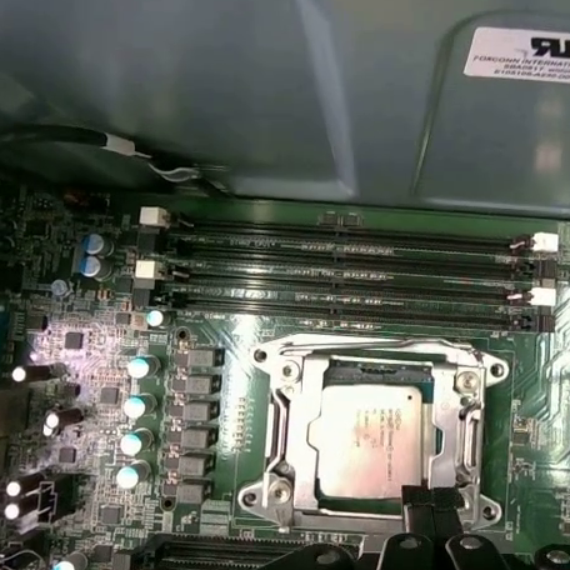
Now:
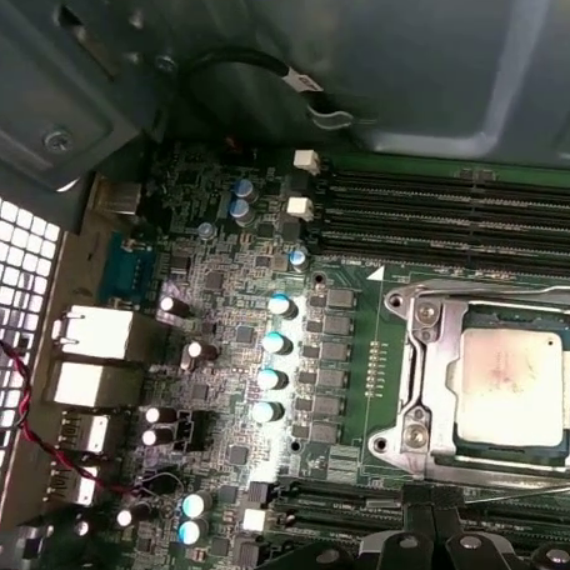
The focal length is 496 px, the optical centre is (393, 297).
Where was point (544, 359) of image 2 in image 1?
[403, 413]
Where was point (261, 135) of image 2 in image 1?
[110, 183]
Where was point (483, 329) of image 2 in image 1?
[343, 385]
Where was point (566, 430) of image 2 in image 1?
[425, 480]
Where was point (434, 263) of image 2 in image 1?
[299, 314]
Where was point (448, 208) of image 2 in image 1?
[310, 257]
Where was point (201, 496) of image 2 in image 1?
[74, 560]
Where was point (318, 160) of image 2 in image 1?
[167, 216]
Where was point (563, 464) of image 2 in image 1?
hidden
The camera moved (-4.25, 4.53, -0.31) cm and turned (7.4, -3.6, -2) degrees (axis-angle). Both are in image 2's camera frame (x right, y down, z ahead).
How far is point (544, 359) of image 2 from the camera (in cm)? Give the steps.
In image 1: (403, 413)
Lens distortion: small
With the camera's turn undone = (403, 413) rotated by (-7.4, 3.6, 2) degrees = (430, 484)
Shift in y = 484 - 359 = 125 px
Pixels from centre = 484 - 297 = 187 px
Depth = (focal length × move down - pixels from centre × move ahead) / shift = (496 × 4.53 - 187 × (-0.31)) / 125 = (2246.88 - (-57.97)) / 125 = 2304.85 / 125 = 18.4 cm
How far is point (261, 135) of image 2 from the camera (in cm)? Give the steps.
In image 1: (110, 183)
Lens distortion: small
With the camera's turn undone = (110, 183) rotated by (-7.4, 3.6, 2) degrees = (158, 243)
Shift in y = 243 - 135 = 108 px
Pixels from centre = 243 - 297 = -54 px
Depth = (focal length × move down - pixels from centre × move ahead) / shift = (496 × 4.53 - (-54) × (-0.31)) / 108 = (2246.88 - 16.74) / 108 = 2230.14 / 108 = 20.6 cm
